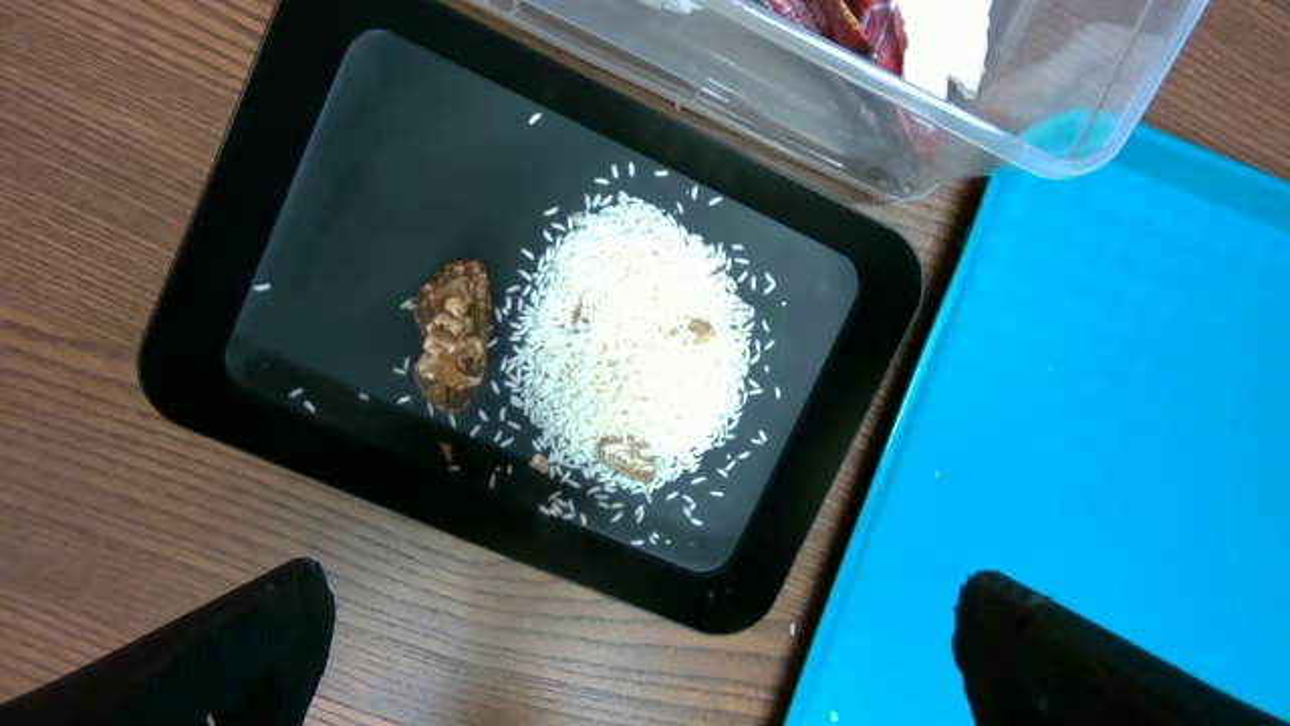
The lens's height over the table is 0.298 meters.
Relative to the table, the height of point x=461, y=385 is 0.022 meters.
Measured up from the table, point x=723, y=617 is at 0.022 meters.
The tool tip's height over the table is 0.208 meters.
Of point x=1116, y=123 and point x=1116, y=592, point x=1116, y=592 is lower.
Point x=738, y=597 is 0.019 meters above the table.
